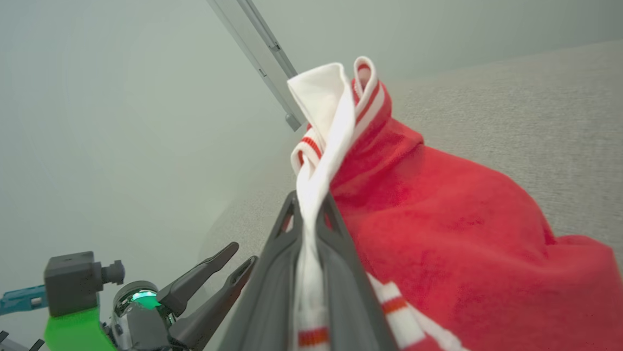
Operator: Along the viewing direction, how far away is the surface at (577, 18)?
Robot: 453 millimetres
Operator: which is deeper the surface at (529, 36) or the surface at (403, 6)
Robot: The surface at (403, 6)
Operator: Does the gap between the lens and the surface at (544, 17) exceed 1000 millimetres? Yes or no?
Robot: No
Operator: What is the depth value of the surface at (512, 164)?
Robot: 260 millimetres
